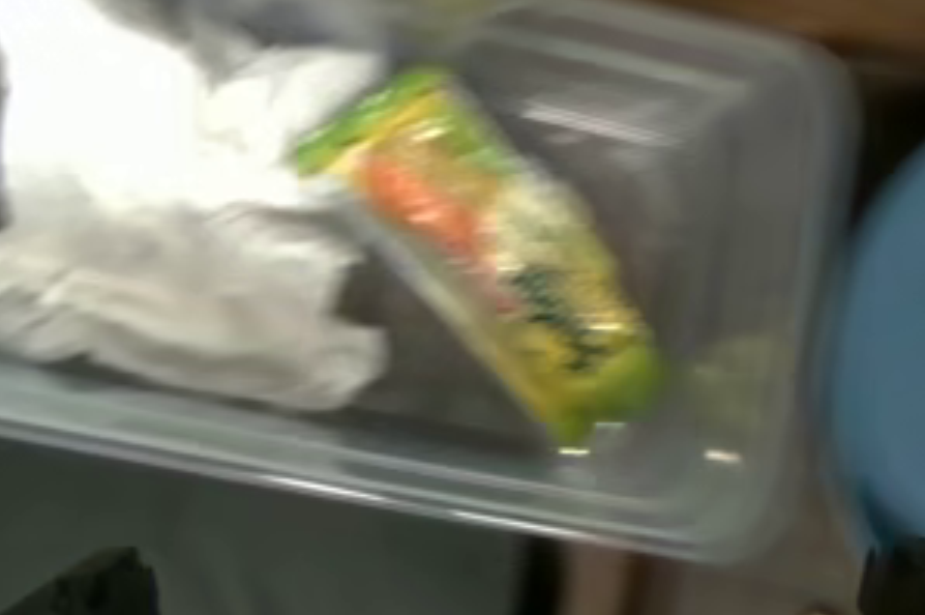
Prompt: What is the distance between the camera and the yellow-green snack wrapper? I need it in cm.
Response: 32.9 cm from the camera.

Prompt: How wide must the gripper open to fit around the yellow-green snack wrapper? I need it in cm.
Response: It's about 5.6 cm across.

